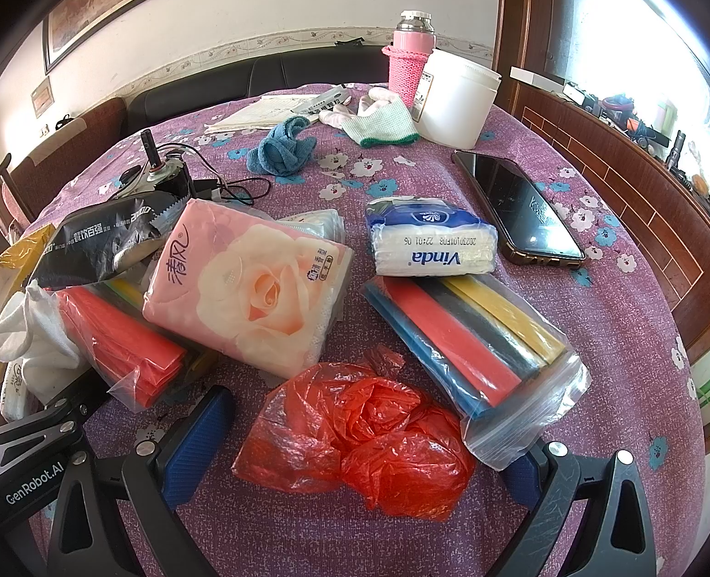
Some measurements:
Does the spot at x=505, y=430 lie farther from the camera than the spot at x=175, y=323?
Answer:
no
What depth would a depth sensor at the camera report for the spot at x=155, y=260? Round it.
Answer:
5 inches
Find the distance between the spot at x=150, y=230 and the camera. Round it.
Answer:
4 inches
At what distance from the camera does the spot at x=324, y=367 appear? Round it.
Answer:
4 inches
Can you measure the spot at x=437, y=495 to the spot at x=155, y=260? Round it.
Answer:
6 inches
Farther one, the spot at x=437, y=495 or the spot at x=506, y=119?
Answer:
the spot at x=506, y=119
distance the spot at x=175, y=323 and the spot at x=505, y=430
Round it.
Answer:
5 inches
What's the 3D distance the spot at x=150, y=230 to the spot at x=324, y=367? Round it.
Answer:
4 inches
